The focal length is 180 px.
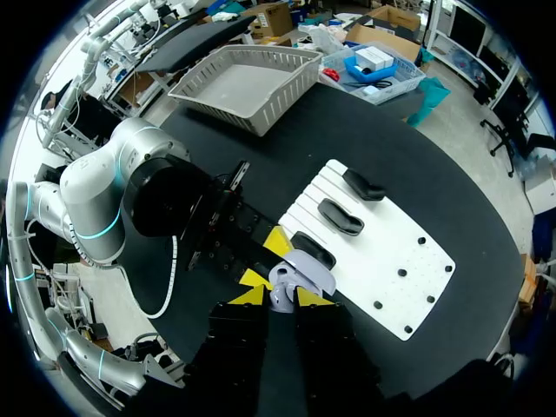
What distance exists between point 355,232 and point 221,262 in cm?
16.4

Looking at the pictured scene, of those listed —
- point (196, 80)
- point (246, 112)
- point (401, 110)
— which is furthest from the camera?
point (401, 110)

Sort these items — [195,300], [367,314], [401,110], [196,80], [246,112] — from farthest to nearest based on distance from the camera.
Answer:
[401,110] → [196,80] → [246,112] → [195,300] → [367,314]

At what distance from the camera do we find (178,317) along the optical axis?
29.5 centimetres

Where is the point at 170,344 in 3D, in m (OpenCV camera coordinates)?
(-0.254, 0.289, 0.287)

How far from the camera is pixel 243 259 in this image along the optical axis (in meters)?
0.163

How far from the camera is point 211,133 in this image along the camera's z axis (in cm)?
36.7

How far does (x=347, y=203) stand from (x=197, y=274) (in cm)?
28.7

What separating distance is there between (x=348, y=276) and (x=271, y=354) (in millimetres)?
186

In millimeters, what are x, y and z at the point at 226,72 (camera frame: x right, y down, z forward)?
(-175, -459, 423)

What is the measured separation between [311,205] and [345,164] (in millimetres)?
95

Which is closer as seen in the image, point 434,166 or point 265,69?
point 434,166

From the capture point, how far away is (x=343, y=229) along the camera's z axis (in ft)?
0.781

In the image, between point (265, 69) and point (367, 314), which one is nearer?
point (367, 314)

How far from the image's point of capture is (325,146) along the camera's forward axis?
0.302 metres

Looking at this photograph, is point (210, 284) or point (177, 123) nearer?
point (210, 284)

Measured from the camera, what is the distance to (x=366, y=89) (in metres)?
0.417

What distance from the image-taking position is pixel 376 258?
24.0cm

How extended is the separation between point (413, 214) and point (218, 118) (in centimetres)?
45.1

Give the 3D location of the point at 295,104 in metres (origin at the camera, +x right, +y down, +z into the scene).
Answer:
(0.030, -0.243, 0.337)

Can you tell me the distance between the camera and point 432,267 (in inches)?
8.46

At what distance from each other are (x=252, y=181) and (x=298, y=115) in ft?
0.543

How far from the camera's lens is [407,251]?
0.231 meters
